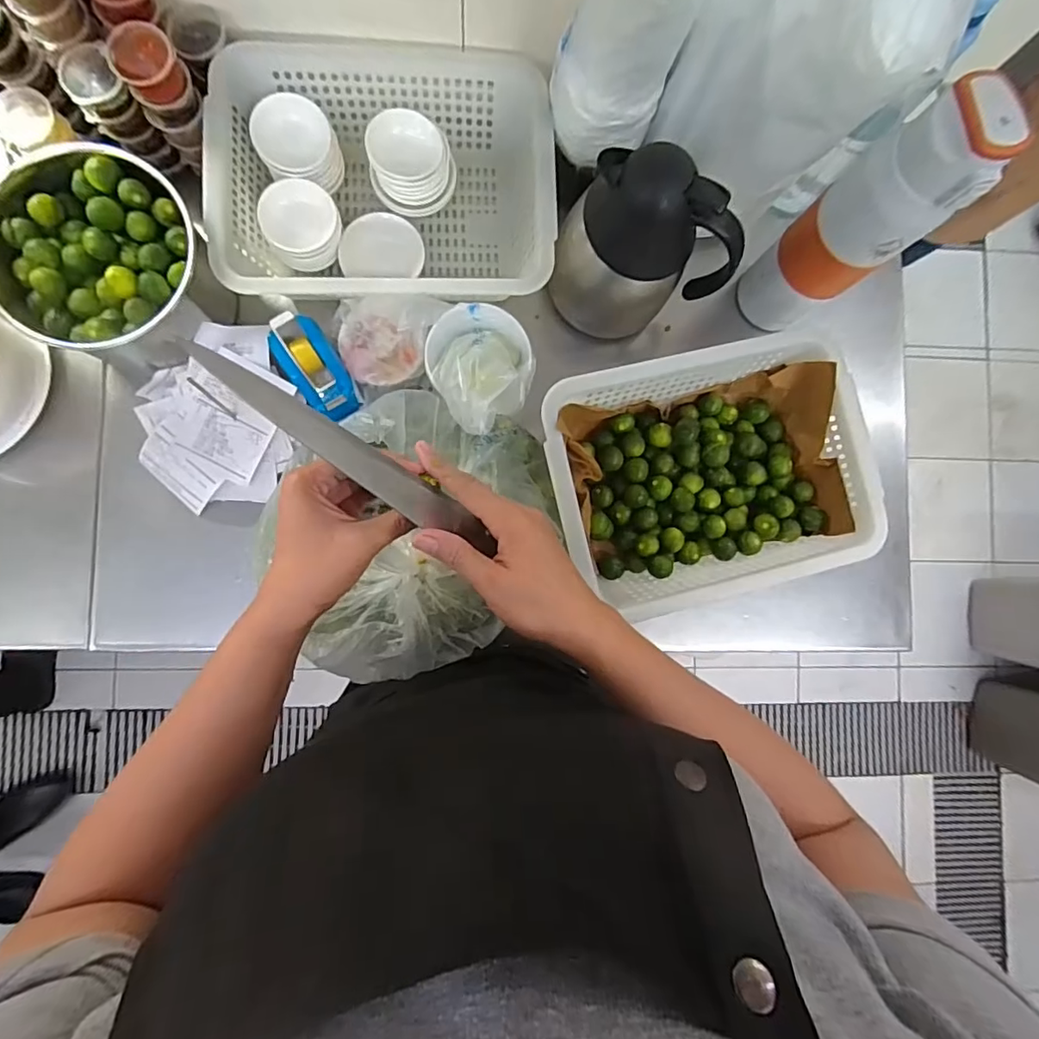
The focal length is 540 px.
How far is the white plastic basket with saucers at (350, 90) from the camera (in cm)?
55.1
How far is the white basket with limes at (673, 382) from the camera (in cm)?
55.4
